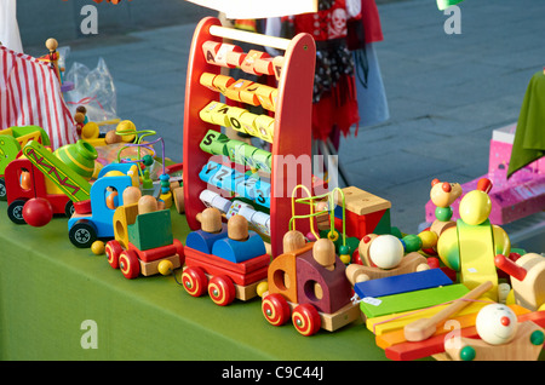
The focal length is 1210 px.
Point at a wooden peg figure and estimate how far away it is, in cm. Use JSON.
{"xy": [53, 56], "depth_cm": 247.1}
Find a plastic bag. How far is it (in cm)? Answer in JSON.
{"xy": [92, 91], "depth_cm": 283.1}
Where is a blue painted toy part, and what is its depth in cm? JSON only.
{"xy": [402, 283], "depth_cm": 170.8}
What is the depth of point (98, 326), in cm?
192.9
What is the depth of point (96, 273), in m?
1.923
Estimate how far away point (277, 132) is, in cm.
184.1
